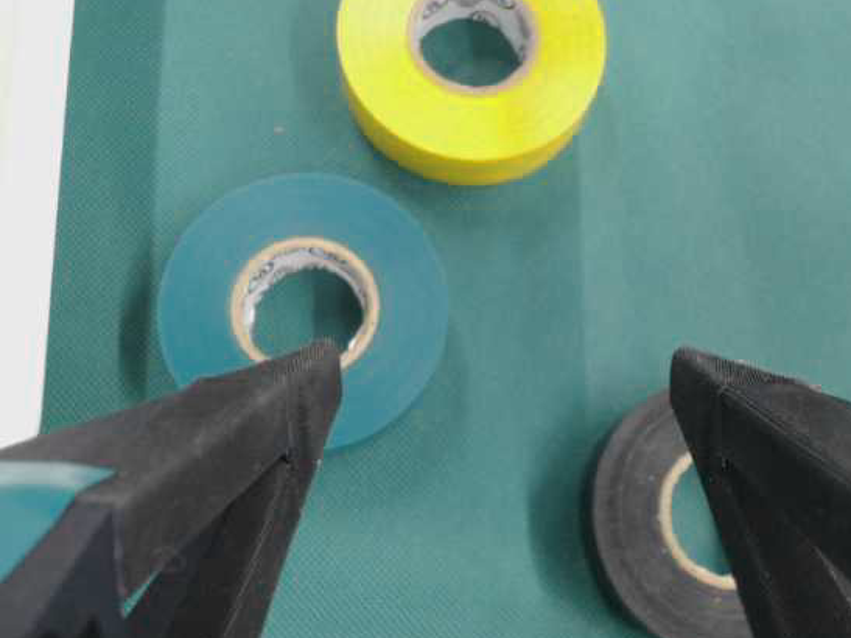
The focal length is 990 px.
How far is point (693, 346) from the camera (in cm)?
27.7
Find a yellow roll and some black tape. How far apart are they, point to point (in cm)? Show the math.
Yellow roll: pixel (447, 131), depth: about 26.5 cm
Black tape: pixel (696, 615), depth: about 24.2 cm
Gap in the image plane: about 13.7 cm
Depth gap = 26.5 - 24.2 = 2.3 cm
Straight-line distance = sqrt(gap in the image plane^2 + depth gap^2) = sqrt(13.7^2 + 2.3^2) = 13.9 cm
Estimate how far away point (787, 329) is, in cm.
28.1
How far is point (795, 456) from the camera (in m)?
0.113
